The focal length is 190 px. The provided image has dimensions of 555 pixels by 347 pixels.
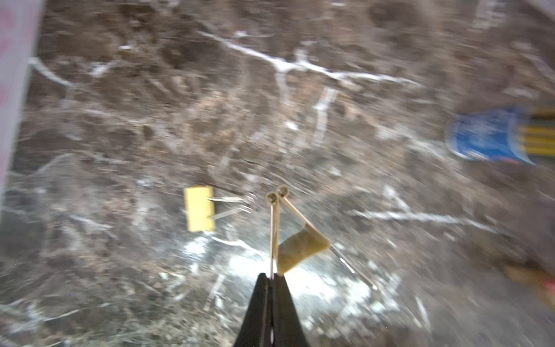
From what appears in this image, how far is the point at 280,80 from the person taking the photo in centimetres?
23.7

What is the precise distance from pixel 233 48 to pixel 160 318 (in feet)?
1.121

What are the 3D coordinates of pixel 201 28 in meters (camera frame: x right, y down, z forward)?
(-0.079, -0.153, 0.221)

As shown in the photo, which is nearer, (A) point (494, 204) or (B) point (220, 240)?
(B) point (220, 240)

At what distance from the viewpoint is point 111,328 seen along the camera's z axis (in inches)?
10.22

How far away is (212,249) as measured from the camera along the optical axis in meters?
0.258

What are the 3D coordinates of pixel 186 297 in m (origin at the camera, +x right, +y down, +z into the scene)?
(-0.115, 0.158, 0.264)

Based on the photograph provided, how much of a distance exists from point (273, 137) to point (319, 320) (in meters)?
0.262

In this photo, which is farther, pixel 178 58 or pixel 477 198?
pixel 477 198

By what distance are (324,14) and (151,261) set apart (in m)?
0.361

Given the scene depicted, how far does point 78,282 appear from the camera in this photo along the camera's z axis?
0.809 ft

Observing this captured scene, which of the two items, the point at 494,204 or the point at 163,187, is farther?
the point at 494,204

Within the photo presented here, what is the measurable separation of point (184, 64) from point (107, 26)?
8.6cm

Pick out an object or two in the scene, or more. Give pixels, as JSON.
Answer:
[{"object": "held yellow clip", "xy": [301, 248]}]

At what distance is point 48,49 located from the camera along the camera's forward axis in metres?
0.207

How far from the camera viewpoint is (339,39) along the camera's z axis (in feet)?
0.781

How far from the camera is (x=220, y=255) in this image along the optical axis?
0.261 m

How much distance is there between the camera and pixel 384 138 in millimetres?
262
